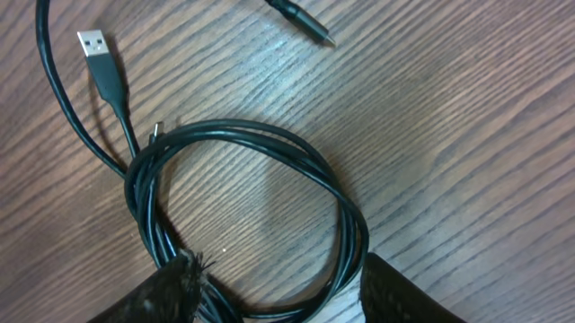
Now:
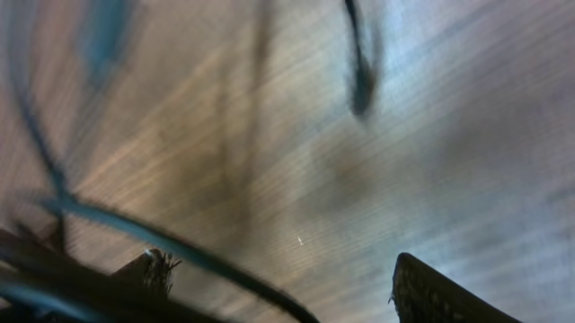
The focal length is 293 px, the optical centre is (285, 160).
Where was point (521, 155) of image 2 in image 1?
[411, 128]
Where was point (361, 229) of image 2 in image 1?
[286, 223]
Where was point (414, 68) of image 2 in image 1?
[314, 59]
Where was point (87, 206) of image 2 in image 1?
out of view
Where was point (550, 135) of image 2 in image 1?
[428, 108]
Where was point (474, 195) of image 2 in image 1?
[381, 169]
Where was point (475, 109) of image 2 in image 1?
[370, 91]
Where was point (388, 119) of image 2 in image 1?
[298, 109]
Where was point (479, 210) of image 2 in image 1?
[387, 183]
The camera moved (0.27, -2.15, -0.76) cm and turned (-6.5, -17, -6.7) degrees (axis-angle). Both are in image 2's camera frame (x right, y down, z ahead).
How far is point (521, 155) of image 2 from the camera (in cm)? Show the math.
Same point in image 1: (411, 128)
Lens distortion: small
Corrected for the turn = (411, 128) rotated by (6.5, 17, 6.7) degrees = (543, 108)
Shift in y = 108 - 155 = -47 px
Pixels from centre = 108 - 160 = -52 px
Depth = (focal length * move down - pixels from centre * move ahead) / shift = (293 * (-2.15) - (-52) * (-0.76)) / (-47) = (-629.95 - 39.52) / (-47) = -669.47 / (-47) = 14.2 cm
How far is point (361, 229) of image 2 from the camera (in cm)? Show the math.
Same point in image 1: (286, 223)
Lens distortion: small
Corrected for the turn = (286, 223) rotated by (6.5, 17, 6.7) degrees = (369, 196)
Shift in y = 196 - 229 = -33 px
Pixels from centre = 196 - 160 = 36 px
Depth = (focal length * move down - pixels from centre * move ahead) / shift = (293 * (-2.15) - 36 * (-0.76)) / (-33) = (-629.95 - (-27.36)) / (-33) = -602.59 / (-33) = 18.3 cm
